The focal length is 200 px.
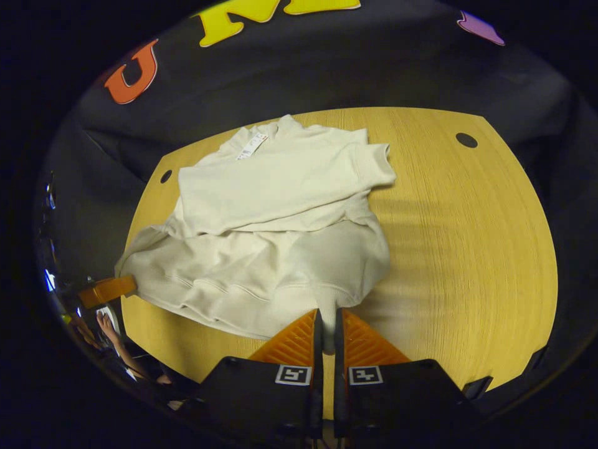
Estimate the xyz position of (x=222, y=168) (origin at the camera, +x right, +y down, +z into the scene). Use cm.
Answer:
(-17.6, -14.3, 41.4)

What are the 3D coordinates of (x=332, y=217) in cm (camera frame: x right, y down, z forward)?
(4.8, -1.1, 28.5)

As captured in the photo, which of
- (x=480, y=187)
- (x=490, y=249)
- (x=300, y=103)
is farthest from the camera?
(x=300, y=103)

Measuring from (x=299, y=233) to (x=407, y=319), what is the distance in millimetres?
206

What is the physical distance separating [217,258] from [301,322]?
0.233 meters

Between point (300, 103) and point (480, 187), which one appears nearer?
point (480, 187)

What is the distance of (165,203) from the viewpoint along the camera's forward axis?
489 mm

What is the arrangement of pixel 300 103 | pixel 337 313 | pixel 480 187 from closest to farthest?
pixel 337 313 < pixel 480 187 < pixel 300 103

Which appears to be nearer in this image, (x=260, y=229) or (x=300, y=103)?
(x=260, y=229)

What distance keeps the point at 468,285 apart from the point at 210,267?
0.400 metres

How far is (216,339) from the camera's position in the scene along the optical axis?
267 millimetres

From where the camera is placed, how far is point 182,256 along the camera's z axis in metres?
0.316

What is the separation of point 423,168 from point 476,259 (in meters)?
0.207

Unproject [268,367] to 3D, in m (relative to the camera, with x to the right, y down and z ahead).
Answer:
(-0.017, 0.070, 0.065)

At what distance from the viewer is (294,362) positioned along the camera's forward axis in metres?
0.076

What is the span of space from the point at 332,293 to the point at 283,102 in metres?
0.526

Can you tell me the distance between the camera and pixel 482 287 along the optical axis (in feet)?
0.604

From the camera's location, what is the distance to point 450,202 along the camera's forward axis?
0.257 metres

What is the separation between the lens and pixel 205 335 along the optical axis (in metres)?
0.274

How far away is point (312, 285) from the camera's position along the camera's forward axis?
14.0 centimetres

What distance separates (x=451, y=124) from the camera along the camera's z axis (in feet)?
1.084

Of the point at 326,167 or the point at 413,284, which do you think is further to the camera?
the point at 326,167

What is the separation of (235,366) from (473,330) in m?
0.305
